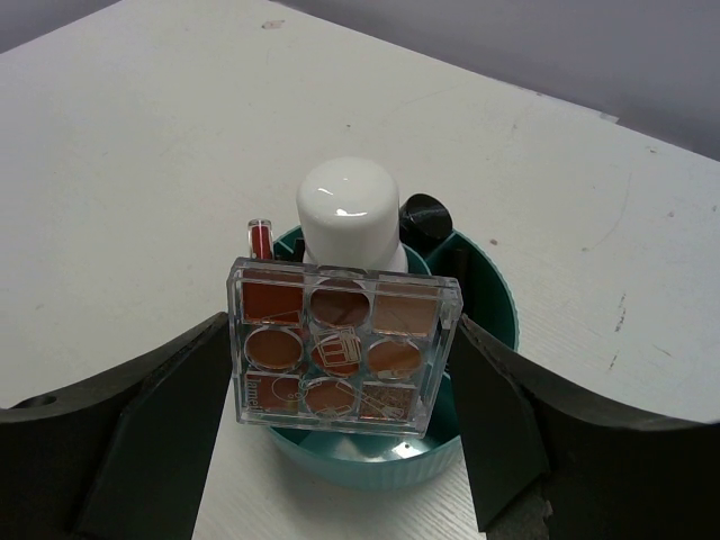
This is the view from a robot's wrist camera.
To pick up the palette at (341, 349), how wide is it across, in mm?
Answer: 69
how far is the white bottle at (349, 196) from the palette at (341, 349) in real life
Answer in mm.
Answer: 50
